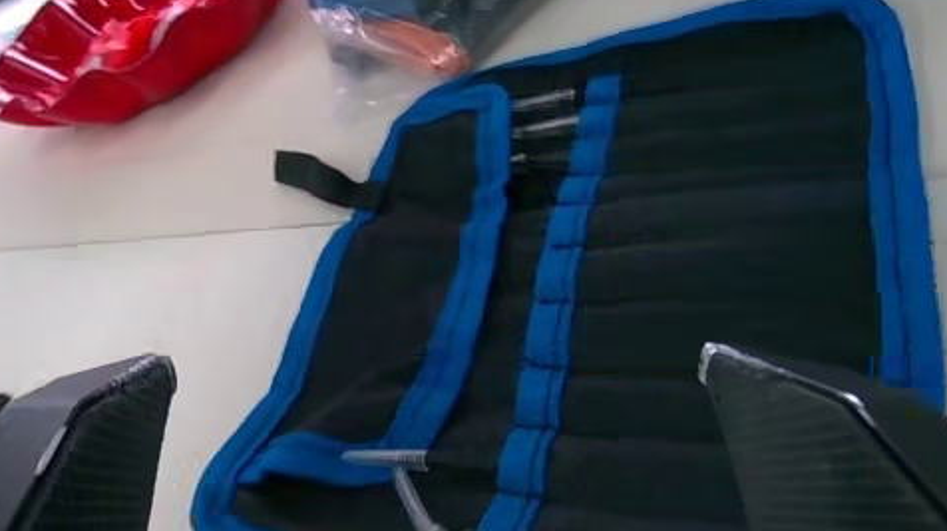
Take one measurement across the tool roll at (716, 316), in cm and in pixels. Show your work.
Real size ≈ 17.4 cm
Edge pixels: (328, 246), (942, 357)
Size in the image = √((942 - 328)² + (357 - 246)²) = 624 px
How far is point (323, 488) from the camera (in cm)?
20.2
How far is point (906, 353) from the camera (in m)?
0.154
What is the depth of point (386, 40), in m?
0.329
